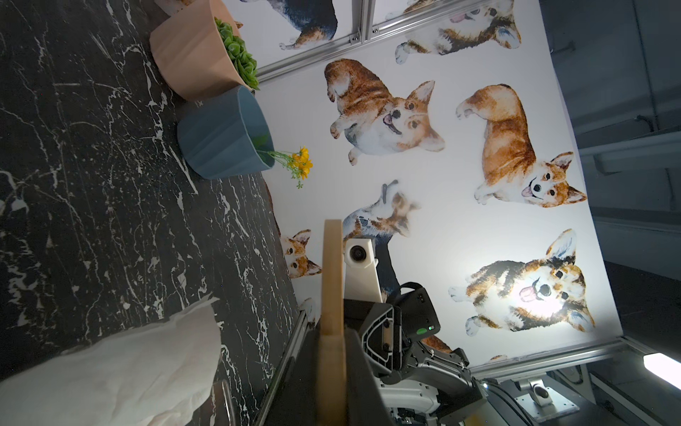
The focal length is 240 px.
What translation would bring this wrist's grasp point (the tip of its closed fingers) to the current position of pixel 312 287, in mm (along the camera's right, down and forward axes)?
(-71, 198, 702)

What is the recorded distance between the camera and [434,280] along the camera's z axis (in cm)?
76.2

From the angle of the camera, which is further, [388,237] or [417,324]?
[388,237]

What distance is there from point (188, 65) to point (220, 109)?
9.1 centimetres

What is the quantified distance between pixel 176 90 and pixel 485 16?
868 mm

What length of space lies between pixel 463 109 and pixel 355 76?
0.35 meters

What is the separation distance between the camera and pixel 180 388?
0.512ft

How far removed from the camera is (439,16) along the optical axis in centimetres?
72.0

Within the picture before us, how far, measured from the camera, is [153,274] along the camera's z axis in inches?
11.05

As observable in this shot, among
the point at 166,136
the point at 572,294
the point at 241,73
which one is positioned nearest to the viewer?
the point at 166,136

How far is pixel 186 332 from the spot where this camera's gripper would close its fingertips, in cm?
13.1

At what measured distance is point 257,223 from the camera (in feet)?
1.99

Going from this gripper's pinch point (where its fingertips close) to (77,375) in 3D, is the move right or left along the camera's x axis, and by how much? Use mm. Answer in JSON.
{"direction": "left", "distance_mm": 116}

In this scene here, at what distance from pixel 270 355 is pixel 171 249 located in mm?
313

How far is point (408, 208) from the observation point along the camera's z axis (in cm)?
76.1

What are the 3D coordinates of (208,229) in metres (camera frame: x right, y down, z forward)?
(-0.213, 0.034, 0.407)

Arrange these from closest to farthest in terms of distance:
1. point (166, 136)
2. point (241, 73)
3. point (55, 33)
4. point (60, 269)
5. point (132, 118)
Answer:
1. point (60, 269)
2. point (55, 33)
3. point (132, 118)
4. point (166, 136)
5. point (241, 73)

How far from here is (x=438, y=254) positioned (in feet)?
2.49

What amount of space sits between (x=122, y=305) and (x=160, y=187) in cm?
14.8

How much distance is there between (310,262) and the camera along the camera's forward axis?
31.21 inches

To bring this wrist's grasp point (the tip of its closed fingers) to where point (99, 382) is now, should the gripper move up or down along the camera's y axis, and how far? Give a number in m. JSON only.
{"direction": "down", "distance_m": 0.028}

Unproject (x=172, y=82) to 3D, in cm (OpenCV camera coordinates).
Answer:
(-26.7, -19.6, 39.4)

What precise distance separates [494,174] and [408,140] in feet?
0.92

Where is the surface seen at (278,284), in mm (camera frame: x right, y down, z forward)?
(-146, 192, 641)

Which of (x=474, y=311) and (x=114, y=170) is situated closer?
(x=114, y=170)

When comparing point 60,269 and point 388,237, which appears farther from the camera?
point 388,237

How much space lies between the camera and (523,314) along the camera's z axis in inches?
29.05
